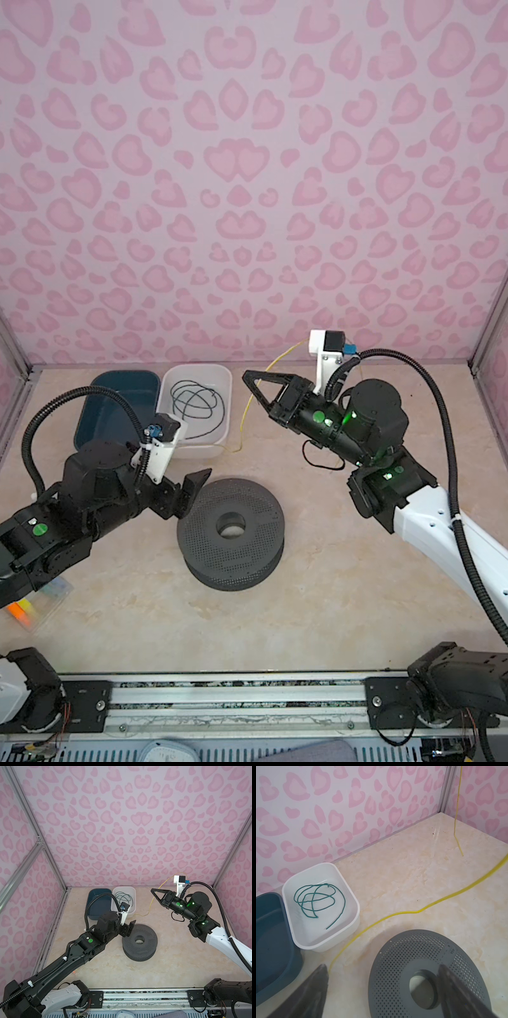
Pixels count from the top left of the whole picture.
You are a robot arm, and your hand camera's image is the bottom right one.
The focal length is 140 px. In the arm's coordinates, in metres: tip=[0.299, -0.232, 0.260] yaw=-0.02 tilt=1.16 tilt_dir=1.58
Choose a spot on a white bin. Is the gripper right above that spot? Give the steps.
White bin: pixel (357, 905)
Going straight down, the gripper lands at: (387, 1000)
Gap right in the image ~ -0.069 m
Gap up in the image ~ 0.181 m
Image right, in the arm's axes = (cos(yaw), sin(yaw)) = (cos(-0.02), sin(-0.02)) = (1.000, -0.020)
Image up, in the arm's axes = (-sin(yaw), cos(yaw)) = (0.020, 1.000)
Move = gap right * image right + gap up * image up = -0.069 * (1.000, -0.020) + 0.181 * (0.020, 1.000) = (-0.065, 0.182) m
Goal = tip + move = (0.299, -0.232) + (-0.065, 0.182) = (0.234, -0.050) m
Length of the move = sqrt((-0.065)**2 + 0.182**2) = 0.193 m
Lined up (within 0.02 m)? 0.193 >= 0.02, so no
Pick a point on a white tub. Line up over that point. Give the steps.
White tub: pixel (335, 940)
Going straight down, the gripper lands at: (387, 1000)
Gap right in the image ~ -0.118 m
Gap up in the image ~ 0.110 m
Image right, in the arm's axes = (cos(yaw), sin(yaw)) = (cos(-0.02), sin(-0.02)) = (1.000, -0.020)
Image up, in the arm's axes = (-sin(yaw), cos(yaw)) = (0.020, 1.000)
Move = gap right * image right + gap up * image up = -0.118 * (1.000, -0.020) + 0.110 * (0.020, 1.000) = (-0.116, 0.112) m
Goal = tip + move = (0.299, -0.232) + (-0.116, 0.112) = (0.183, -0.120) m
Length of the move = sqrt((-0.116)**2 + 0.112**2) = 0.161 m
Lined up before the move (within 0.02 m)? 0.161 >= 0.02, so no
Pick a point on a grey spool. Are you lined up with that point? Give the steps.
Grey spool: pixel (457, 953)
Going straight down, the gripper lands at: (387, 1000)
Gap right in the image ~ 0.137 m
Gap up in the image ~ 0.065 m
Image right, in the arm's axes = (cos(yaw), sin(yaw)) = (cos(-0.02), sin(-0.02)) = (1.000, -0.020)
Image up, in the arm's axes = (-sin(yaw), cos(yaw)) = (0.020, 1.000)
Move = gap right * image right + gap up * image up = 0.137 * (1.000, -0.020) + 0.065 * (0.020, 1.000) = (0.138, 0.062) m
Goal = tip + move = (0.299, -0.232) + (0.138, 0.062) = (0.437, -0.170) m
Length of the move = sqrt(0.138**2 + 0.062**2) = 0.151 m
Lined up (within 0.02 m)? 0.151 >= 0.02, so no
